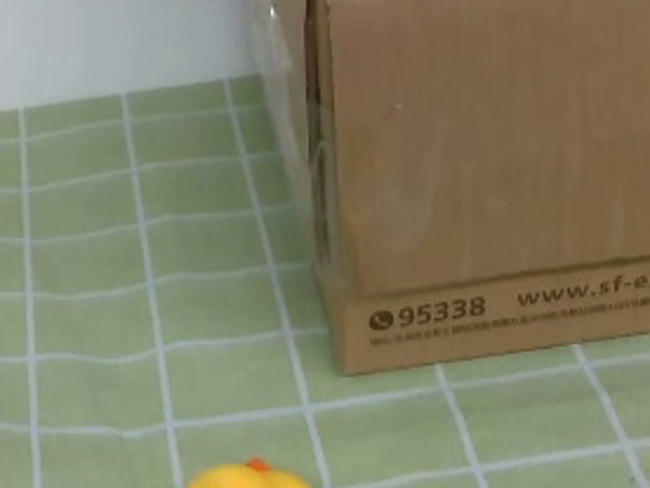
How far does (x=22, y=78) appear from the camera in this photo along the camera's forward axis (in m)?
0.652

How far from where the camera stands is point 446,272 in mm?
478

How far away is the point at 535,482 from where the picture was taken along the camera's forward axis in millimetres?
461

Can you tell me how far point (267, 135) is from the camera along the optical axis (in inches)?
24.95

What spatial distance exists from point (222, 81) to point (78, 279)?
15.3 cm

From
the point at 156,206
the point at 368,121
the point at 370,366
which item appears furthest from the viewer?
the point at 156,206

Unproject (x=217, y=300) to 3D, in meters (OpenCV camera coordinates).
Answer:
(-0.041, 0.021, 0.542)

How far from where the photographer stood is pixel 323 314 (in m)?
0.531

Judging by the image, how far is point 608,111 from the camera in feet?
1.467

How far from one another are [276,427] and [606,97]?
5.94 inches

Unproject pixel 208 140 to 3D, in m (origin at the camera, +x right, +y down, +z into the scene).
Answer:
(-0.051, -0.046, 0.633)

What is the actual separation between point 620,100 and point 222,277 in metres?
0.176

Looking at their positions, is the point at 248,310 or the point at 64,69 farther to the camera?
the point at 64,69

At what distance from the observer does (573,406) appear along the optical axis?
0.488 m

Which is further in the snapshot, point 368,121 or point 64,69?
point 64,69

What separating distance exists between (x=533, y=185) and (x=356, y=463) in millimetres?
106

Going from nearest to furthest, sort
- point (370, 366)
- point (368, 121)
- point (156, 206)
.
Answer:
point (368, 121), point (370, 366), point (156, 206)

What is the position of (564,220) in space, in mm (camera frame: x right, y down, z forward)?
(76, -7, 472)

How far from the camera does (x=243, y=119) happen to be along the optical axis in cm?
64.5

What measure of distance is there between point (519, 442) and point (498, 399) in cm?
2.1

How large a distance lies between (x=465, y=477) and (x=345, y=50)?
14.4 centimetres

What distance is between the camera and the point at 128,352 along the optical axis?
520 millimetres

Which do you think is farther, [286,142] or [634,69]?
[286,142]
